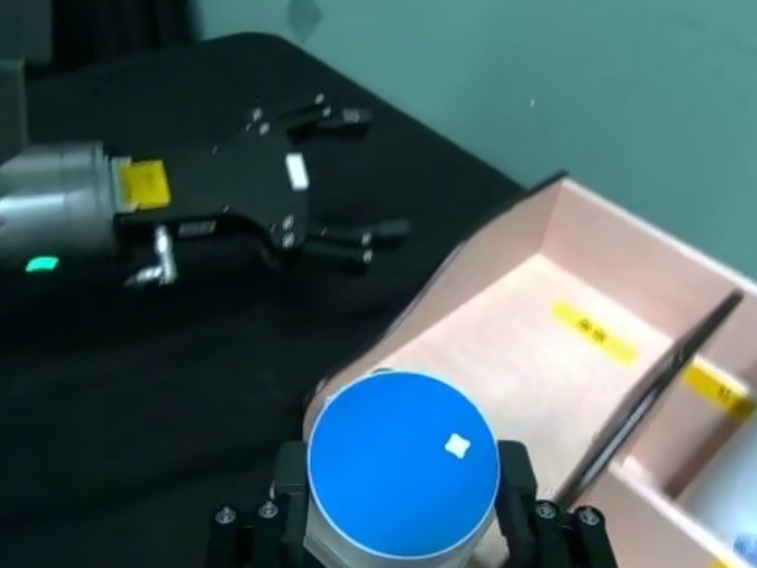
From this photo, how wide is the flat blue lid? (in mm) Tell me briefly.
To grasp the flat blue lid, the gripper must open about 46 mm.
Guess how far the flat blue lid is from the lens. (in mm) Tell me briefly.
The distance from the camera to the flat blue lid is 149 mm.
